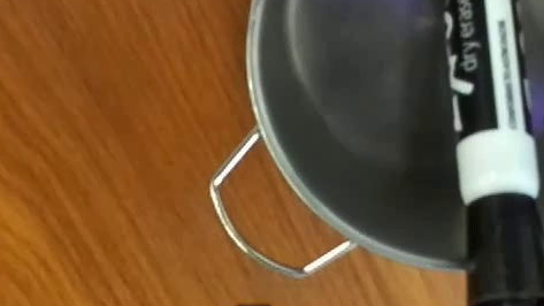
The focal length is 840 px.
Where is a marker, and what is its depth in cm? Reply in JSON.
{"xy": [487, 28], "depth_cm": 19.2}
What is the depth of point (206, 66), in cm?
24.5
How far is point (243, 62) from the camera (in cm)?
24.4
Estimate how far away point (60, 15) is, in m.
0.24
